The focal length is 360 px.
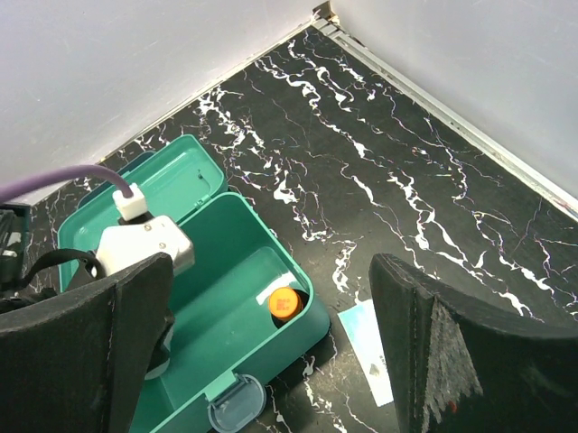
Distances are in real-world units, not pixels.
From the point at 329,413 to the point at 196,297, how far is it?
0.212 metres

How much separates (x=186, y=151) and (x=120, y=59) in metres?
0.227

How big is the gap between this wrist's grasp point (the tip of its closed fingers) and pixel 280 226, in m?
0.330

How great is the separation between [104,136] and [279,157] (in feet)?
1.130

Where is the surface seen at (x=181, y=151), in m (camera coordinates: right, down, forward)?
(-0.148, -0.095, 0.489)

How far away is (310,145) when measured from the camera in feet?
1.740

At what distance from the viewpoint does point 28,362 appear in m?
0.064

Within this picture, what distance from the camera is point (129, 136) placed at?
2.142 ft

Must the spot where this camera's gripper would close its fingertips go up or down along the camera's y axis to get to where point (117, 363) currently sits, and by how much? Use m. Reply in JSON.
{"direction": "down", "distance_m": 0.023}

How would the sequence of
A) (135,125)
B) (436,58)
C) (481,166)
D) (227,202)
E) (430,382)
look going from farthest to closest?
(135,125)
(436,58)
(481,166)
(227,202)
(430,382)

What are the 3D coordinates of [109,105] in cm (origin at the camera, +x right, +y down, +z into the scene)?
(-31.2, -19.9, 61.1)

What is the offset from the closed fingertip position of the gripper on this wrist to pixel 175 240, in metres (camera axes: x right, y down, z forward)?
(-0.075, -0.002, 0.109)

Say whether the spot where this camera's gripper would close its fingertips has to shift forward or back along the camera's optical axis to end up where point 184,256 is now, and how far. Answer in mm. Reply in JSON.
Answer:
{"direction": "forward", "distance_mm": 113}

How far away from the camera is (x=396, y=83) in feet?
1.798

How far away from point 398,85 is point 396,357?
0.515 m

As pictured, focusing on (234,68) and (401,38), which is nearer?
(401,38)

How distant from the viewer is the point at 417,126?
1.628 ft

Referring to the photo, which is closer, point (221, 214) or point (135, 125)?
point (221, 214)

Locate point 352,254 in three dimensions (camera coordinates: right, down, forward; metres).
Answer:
(0.077, 0.043, 0.433)

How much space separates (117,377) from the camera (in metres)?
0.098

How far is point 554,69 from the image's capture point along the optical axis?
0.362m

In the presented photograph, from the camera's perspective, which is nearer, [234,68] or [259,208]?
[259,208]

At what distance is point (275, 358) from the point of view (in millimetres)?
329

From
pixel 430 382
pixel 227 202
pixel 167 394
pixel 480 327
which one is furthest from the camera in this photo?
pixel 167 394

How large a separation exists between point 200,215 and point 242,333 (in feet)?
0.504

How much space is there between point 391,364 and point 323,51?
0.608 m

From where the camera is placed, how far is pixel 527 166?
0.438 meters
